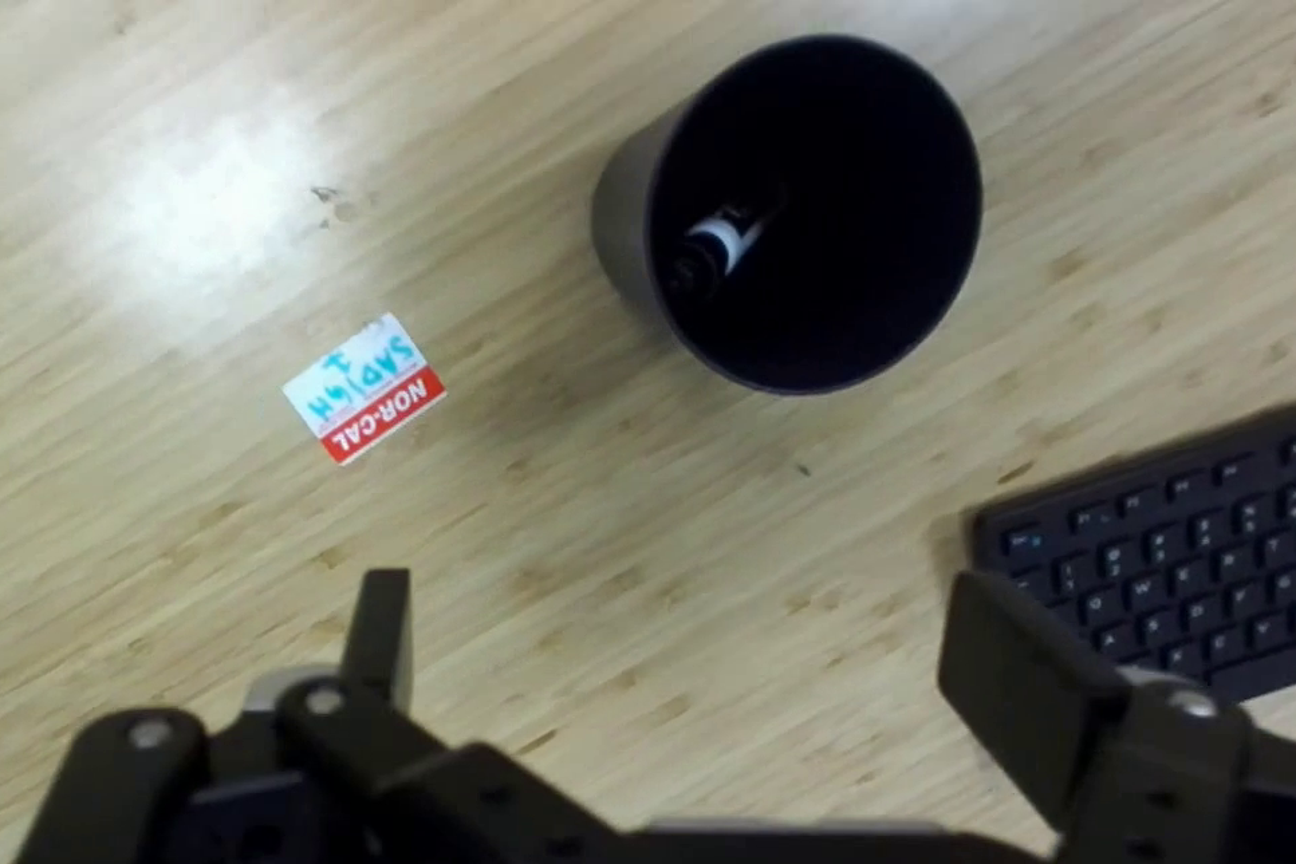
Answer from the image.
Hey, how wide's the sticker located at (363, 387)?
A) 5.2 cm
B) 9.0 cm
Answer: A
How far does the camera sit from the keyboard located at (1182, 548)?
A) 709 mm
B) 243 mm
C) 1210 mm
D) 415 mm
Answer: D
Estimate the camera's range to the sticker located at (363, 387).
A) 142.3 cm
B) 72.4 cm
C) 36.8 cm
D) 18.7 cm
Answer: C
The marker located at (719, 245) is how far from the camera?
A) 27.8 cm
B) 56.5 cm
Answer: A
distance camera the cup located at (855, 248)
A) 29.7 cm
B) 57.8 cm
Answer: A
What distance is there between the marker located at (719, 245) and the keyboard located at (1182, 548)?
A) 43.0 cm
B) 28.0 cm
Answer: B
